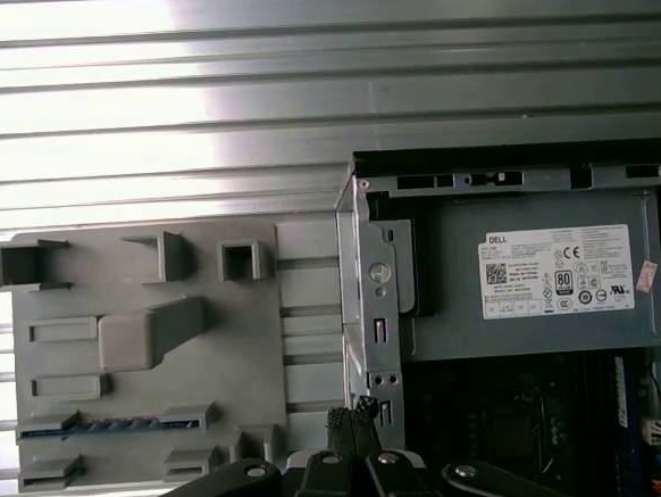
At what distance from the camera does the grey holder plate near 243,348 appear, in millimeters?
368
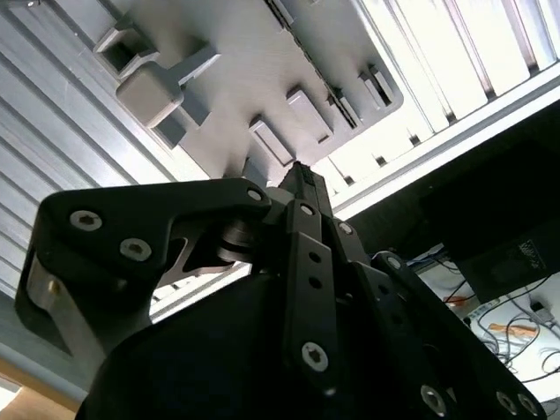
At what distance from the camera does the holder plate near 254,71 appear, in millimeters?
324
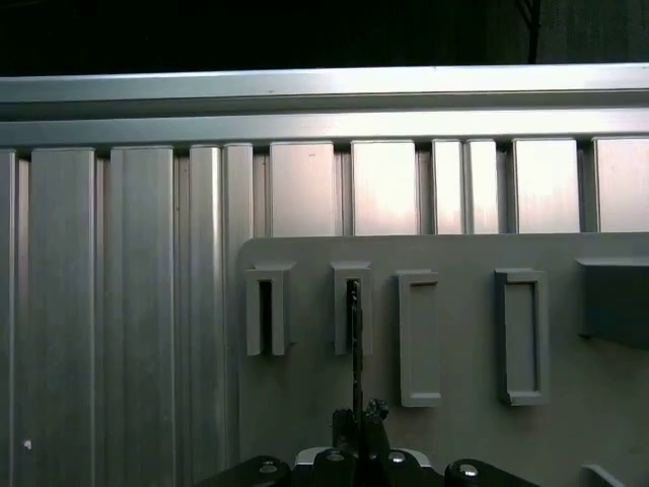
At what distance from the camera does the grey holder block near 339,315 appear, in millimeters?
172
